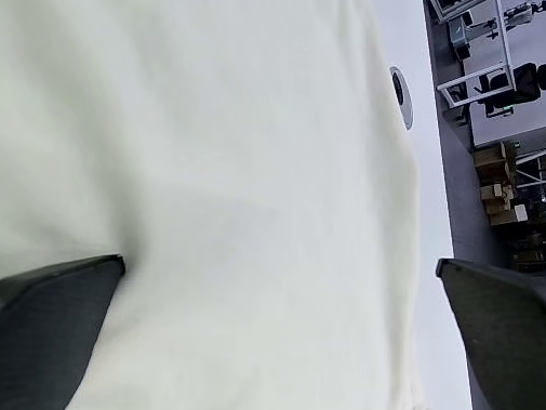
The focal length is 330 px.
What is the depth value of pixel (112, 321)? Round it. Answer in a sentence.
Looking through the camera, pixel (112, 321) is about 4 inches away.
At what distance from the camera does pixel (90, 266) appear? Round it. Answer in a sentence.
From the viewpoint of this photo, pixel (90, 266) is 3 inches away.
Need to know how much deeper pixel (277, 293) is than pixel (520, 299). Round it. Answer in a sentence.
Depth-wise, pixel (277, 293) exceeds pixel (520, 299) by 3 inches.
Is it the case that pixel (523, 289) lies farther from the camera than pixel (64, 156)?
no
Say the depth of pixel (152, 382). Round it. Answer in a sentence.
The distance from the camera to pixel (152, 382) is 4 inches.
